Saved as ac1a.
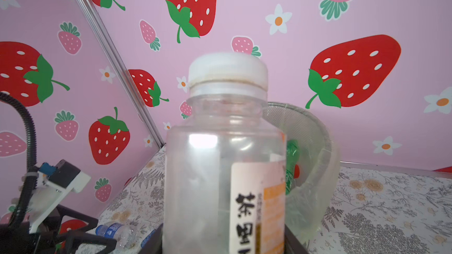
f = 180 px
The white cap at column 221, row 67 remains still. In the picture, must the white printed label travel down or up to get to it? up
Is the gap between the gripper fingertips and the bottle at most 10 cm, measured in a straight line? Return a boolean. true
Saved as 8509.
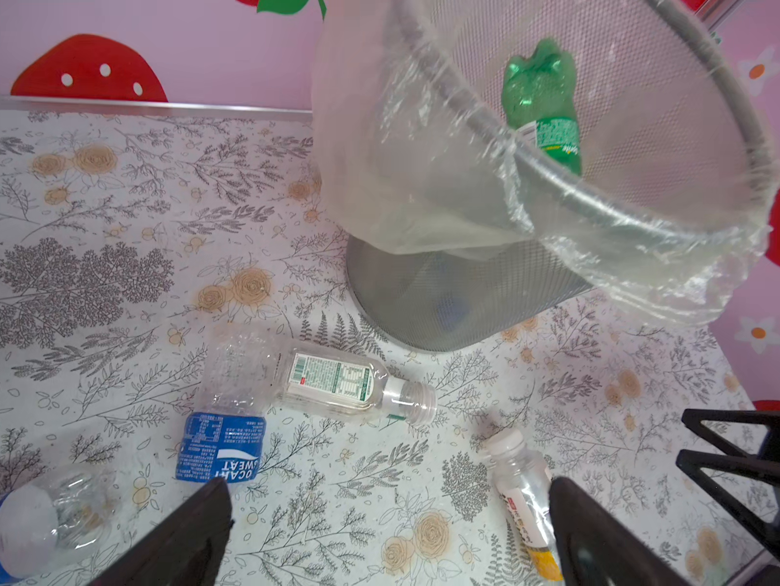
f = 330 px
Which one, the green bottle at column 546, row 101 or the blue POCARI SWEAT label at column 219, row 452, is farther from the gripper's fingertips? green bottle
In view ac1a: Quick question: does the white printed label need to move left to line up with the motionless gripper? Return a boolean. true
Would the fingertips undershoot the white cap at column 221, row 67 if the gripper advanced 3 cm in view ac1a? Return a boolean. false
